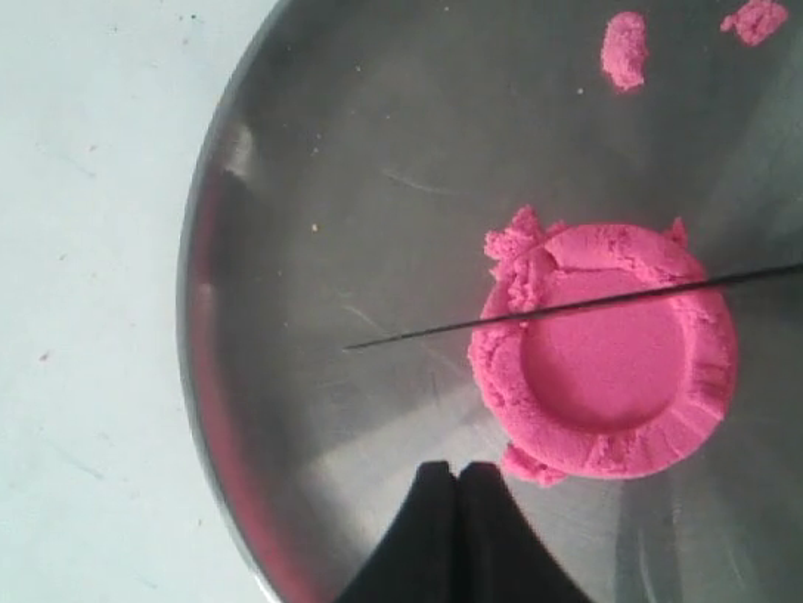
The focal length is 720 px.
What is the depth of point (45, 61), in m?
0.24
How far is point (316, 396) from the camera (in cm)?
21.0
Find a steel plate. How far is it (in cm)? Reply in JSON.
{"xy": [272, 296], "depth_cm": 21.1}
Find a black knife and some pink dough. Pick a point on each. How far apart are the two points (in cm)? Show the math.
Black knife: pixel (625, 296), depth ≈ 17.6 cm
Pink dough: pixel (607, 352), depth ≈ 17.6 cm
Difference across the image ≈ 1.4 cm
Depth difference = 17.6 − 17.6 = 0.0 cm
Total distance = √(difference across the image² + depth difference²) = √(1.4² + 0.0²) = 1.4 cm
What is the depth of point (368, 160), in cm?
21.1
